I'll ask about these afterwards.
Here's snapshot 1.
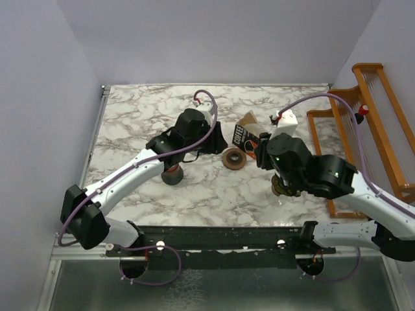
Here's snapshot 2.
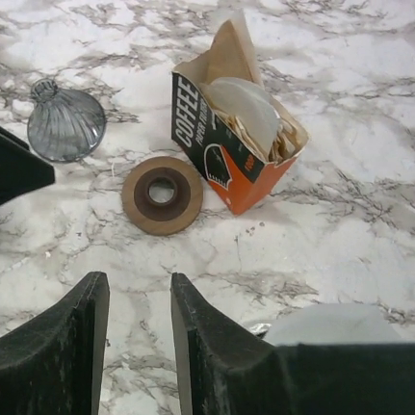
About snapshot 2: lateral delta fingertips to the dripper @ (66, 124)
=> It comes to 10.9cm left.
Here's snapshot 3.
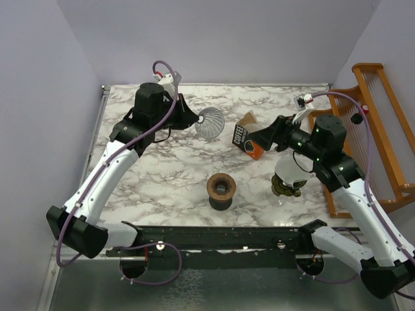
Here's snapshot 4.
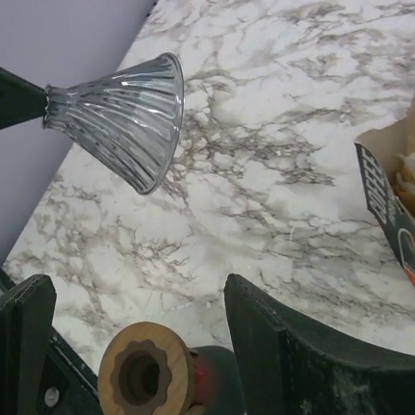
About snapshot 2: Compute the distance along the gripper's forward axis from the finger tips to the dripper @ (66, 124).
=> The dripper @ (66, 124) is 36.4cm ahead.
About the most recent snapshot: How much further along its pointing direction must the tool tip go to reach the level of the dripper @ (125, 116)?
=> I'd say 15.1cm.
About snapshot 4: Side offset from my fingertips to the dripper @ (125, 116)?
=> Looks like 1.2cm left.
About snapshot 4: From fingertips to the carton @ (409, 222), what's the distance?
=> About 24.1cm.
